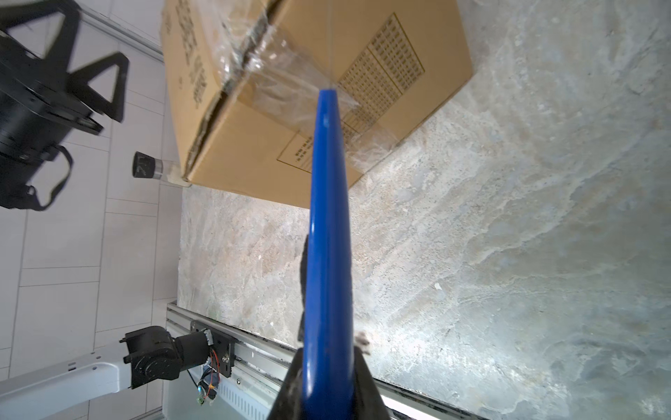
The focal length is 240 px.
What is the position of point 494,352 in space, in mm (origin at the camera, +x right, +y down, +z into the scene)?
(146, 99, 199)

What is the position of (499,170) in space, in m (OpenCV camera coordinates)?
(0.154, -0.046, 0.205)

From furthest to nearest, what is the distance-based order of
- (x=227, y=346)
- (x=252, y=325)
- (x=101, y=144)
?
(x=101, y=144), (x=227, y=346), (x=252, y=325)

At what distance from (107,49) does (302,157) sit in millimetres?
852

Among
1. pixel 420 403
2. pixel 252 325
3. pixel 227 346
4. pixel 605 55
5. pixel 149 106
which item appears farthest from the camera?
pixel 149 106

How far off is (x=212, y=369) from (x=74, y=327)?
411mm

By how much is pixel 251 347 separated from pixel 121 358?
0.662 feet

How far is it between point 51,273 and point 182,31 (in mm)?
699

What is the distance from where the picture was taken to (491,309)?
0.665ft

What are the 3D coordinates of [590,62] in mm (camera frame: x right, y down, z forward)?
(197, -114, 174)

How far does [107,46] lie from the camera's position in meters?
0.670

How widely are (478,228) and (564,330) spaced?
8.8 cm

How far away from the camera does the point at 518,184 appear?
0.644 feet

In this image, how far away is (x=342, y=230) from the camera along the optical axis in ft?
0.216

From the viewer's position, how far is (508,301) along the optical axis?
19.5 cm

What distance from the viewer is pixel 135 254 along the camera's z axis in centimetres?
69.0

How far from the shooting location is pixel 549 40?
0.623 ft

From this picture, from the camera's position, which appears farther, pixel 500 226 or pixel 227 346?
pixel 227 346

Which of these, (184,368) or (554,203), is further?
(184,368)

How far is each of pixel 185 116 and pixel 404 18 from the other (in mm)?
175

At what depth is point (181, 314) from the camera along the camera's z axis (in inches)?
26.10

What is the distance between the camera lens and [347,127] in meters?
0.212

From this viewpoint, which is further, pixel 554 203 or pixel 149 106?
pixel 149 106
